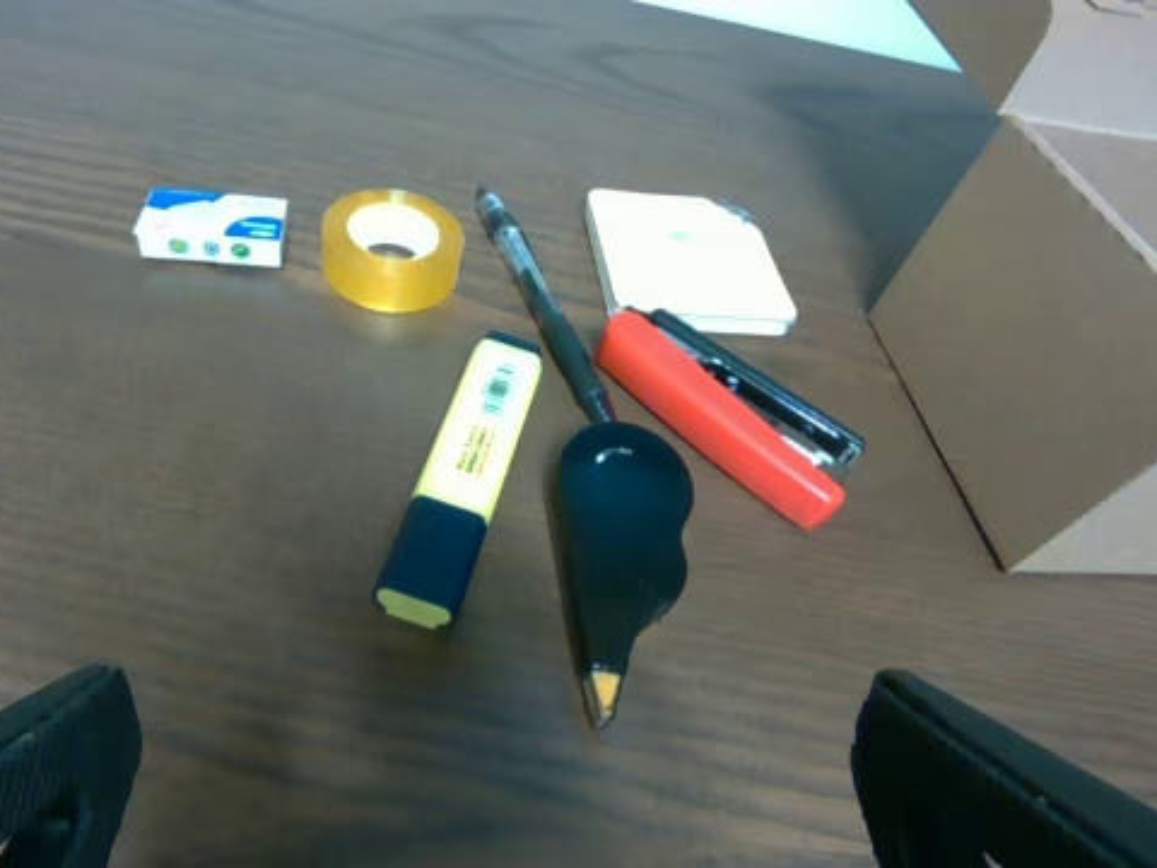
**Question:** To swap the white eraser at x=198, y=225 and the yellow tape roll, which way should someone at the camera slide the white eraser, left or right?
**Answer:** Right.

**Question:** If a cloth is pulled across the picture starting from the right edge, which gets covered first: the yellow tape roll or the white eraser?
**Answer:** The yellow tape roll.

